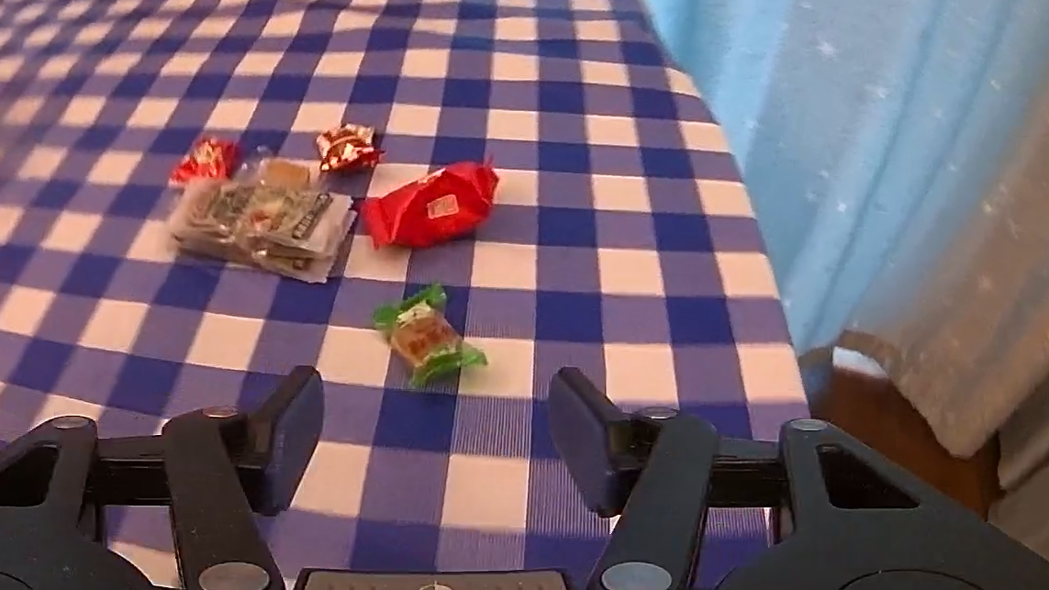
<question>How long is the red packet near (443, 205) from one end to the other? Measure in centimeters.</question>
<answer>about 6.1cm</answer>
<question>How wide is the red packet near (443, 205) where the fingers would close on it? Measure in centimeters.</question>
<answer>about 2.9cm</answer>
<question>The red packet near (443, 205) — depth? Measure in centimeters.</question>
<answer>about 30.5cm</answer>
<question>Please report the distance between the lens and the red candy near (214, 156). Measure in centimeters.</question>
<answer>about 34.5cm</answer>
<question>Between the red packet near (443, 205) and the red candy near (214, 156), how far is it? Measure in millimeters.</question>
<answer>about 128mm</answer>
